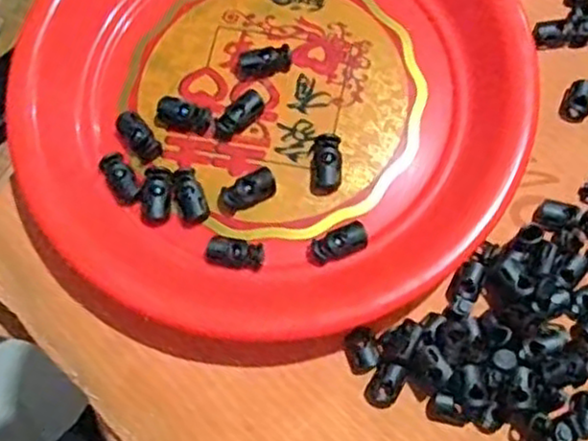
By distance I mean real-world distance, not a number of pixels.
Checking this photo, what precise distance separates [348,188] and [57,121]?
0.505 ft

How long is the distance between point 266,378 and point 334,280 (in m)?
0.06

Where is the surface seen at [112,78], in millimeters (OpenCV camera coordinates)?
(-97, -77, 394)

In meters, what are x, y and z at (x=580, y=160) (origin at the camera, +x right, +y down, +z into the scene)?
(0.155, -0.032, 0.381)

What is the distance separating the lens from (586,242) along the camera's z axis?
36.3 cm

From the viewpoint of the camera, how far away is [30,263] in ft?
1.23

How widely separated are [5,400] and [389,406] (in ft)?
2.21

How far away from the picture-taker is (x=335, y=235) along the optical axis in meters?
0.35

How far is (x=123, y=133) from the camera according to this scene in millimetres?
377

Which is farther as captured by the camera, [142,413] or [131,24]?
[131,24]

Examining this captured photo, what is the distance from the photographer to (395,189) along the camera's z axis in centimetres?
36.3

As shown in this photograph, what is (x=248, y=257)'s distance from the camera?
1.162ft

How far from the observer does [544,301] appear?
34.9cm

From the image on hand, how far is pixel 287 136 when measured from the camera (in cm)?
37.4

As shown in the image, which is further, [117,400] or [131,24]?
[131,24]

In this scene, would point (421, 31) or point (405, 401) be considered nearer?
point (405, 401)

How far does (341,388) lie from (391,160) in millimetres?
117

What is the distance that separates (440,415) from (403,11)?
21.3cm

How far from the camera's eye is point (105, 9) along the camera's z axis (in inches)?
15.61

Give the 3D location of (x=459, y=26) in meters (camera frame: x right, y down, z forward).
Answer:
(0.089, -0.104, 0.380)

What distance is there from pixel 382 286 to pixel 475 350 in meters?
0.05
